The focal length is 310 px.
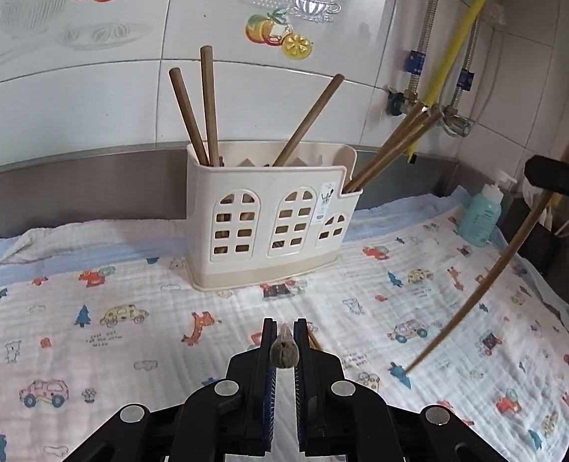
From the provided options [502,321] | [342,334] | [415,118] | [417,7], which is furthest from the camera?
[417,7]

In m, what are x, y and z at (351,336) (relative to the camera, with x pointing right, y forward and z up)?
(0.068, 0.295, -0.107)

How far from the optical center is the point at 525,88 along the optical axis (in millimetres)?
451

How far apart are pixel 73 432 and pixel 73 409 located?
0.021 metres

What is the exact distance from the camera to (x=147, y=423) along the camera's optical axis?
0.193 feet

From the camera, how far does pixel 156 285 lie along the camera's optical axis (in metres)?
0.306

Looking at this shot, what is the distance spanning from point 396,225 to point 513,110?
0.396 meters

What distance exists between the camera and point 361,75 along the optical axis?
429 mm

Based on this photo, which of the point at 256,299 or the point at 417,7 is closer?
the point at 256,299

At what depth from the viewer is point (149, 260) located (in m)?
0.335

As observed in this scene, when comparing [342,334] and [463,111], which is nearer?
[342,334]

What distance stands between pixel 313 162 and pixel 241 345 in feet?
0.724

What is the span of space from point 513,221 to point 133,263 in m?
0.700

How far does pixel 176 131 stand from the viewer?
361 millimetres

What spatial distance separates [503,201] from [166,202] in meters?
0.637

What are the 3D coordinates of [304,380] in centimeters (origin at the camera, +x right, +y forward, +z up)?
(0.6, 8.0, -4.3)

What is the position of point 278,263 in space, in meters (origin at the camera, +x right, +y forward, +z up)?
(-0.006, 0.340, -0.036)

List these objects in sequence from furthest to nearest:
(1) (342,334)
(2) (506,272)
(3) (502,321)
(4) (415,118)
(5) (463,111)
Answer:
(5) (463,111)
(2) (506,272)
(3) (502,321)
(1) (342,334)
(4) (415,118)

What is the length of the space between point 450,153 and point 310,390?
0.719 meters

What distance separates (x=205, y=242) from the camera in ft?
0.934

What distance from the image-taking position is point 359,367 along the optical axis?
26.5 cm

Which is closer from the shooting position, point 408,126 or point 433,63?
point 408,126

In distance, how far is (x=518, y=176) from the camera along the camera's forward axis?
1.697ft
